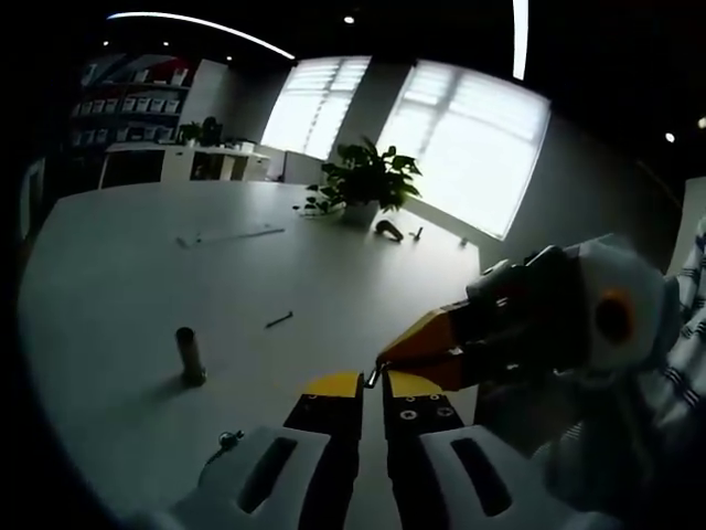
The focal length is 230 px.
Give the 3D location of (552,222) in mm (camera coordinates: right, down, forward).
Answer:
(1915, -505, 1885)

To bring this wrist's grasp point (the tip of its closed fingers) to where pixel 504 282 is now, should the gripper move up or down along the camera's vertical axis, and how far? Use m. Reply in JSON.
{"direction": "up", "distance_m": 0.052}

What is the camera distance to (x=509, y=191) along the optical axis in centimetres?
207.5

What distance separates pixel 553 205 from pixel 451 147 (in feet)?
4.242

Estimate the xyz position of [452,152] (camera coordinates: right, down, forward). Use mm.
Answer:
(920, -1305, 2260)

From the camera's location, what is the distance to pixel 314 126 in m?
3.007

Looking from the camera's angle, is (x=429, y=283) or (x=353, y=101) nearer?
(x=429, y=283)

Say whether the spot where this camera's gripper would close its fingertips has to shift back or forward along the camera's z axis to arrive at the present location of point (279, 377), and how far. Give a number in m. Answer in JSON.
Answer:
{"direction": "forward", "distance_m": 0.115}

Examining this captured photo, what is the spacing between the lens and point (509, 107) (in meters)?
1.811

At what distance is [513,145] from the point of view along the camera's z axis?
1924 millimetres

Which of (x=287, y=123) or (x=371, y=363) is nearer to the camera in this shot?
(x=371, y=363)

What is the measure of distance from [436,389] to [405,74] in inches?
130.28

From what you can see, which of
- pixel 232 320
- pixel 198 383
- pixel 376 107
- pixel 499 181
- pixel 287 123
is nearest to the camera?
pixel 198 383

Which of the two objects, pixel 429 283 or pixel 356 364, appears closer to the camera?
pixel 356 364

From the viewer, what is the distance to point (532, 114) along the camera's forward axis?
1699mm

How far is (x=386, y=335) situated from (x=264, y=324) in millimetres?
195

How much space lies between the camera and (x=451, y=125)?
218.2 cm

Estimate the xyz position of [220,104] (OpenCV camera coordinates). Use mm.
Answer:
(-3225, -3572, 3302)

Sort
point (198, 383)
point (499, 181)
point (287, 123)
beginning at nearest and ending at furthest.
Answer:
point (198, 383), point (499, 181), point (287, 123)

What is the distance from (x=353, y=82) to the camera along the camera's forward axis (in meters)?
2.587

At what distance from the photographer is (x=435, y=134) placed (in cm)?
229.1

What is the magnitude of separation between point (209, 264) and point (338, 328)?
25.9cm

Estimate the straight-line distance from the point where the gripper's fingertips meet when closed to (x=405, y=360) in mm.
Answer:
20

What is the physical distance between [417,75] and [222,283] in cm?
321.2

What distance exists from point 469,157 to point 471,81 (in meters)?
1.056

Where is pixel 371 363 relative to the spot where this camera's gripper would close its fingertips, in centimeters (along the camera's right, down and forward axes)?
(-0.2, 7.0, 19.0)

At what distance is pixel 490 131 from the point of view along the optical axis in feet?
6.574
